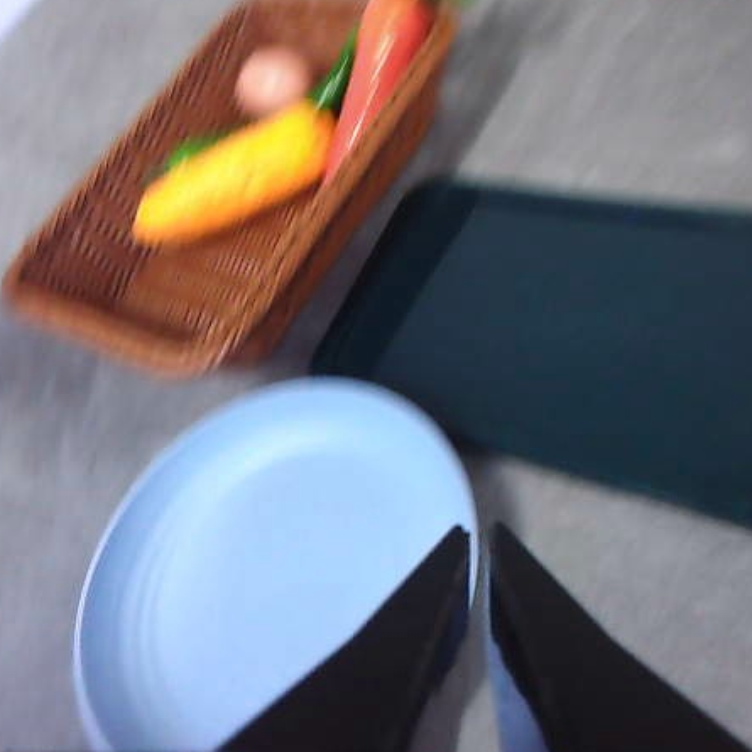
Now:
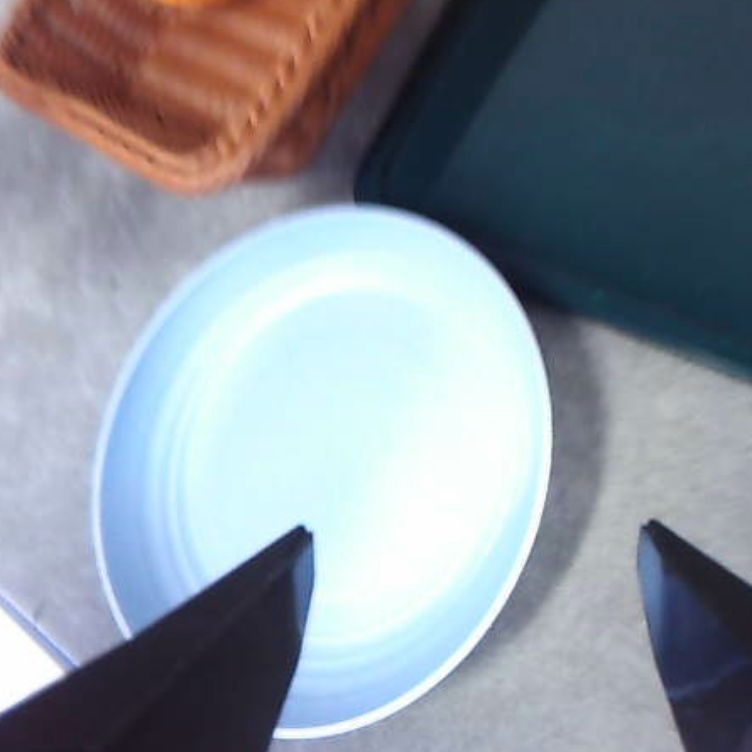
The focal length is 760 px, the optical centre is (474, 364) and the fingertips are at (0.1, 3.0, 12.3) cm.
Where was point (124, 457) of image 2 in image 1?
[104, 597]
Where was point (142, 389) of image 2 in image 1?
[124, 539]
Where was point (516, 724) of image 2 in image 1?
out of view
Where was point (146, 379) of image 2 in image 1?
[127, 530]
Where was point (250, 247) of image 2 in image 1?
[224, 420]
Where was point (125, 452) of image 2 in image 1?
[106, 592]
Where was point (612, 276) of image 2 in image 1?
[519, 421]
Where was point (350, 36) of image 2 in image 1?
[306, 263]
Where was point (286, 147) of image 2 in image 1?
[254, 343]
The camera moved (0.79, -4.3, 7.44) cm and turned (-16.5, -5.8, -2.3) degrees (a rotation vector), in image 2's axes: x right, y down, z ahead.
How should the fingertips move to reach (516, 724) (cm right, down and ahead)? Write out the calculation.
Match in image 1: out of view, so can't triangulate
Estimated depth ≈ 25.6 cm
Right of the camera = (x − centre x) × depth / focal length = (516 − 474) × 25.6 / 760 = 1.4 cm
Down from the camera = (y − centre y) × depth / focal length = (724 − 364) × 25.6 / 760 = 12.1 cm
Offset = (right, down, depth) − fingertips = (1.4, 12.1, 25.6) − (0.1, 3.0, 12.3) = (1.3, 9.1, 13.3) cm
Is that point where the fingertips would close? no
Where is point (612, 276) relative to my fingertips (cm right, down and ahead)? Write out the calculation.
Match in image 1: (519, 421)
Lens distortion: small
Without the rotation = (519, 421) rotated by (16.5, 5.8, 2.3) degrees = (601, 202)
Shift in y = 202 − 276 = -74 px
Pixels from centre = 202 − 364 = -162 px
Depth = (focal length × move down − pixels from centre × move ahead) / shift = (760 × (-4.3) − (-162) × 7.44) / (-74) = (-3268 − (-1205.28)) / (-74) = -2062.72 / (-74) = 27.9 cm
Right of the camera = (x − centre x) × depth / focal length = (612 − 474) × 27.9 / 760 = 5.1 cm
Down from the camera = (y − centre y) × depth / focal length = (276 − 364) × 27.9 / 760 = -3.2 cm
Offset = (right, down, depth) − fingertips = (5.1, -3.2, 27.9) − (0.1, 3.0, 12.3) = (5.0, -6.2, 15.6) cm
Is that point where the fingertips would close? no
